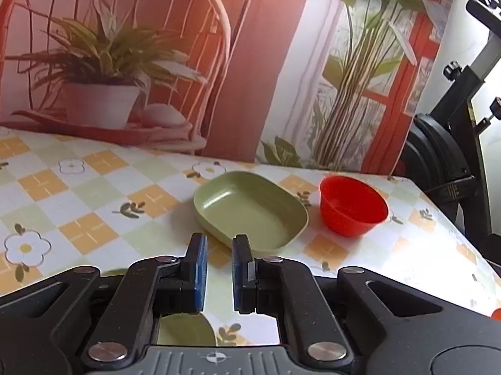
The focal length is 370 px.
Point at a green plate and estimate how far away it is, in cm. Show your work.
Location: (236, 202)
Edges: (202, 185), (293, 239)
Size in the image = √((293 - 202)² + (239 - 185)²) = 106 px
True size ≈ 14.7 cm
Distance from the camera = focal length · true size / size in the image = 370 · 14.7 / 106 = 51.3 cm
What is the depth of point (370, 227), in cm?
49.7
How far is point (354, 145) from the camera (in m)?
0.829
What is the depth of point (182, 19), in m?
0.580
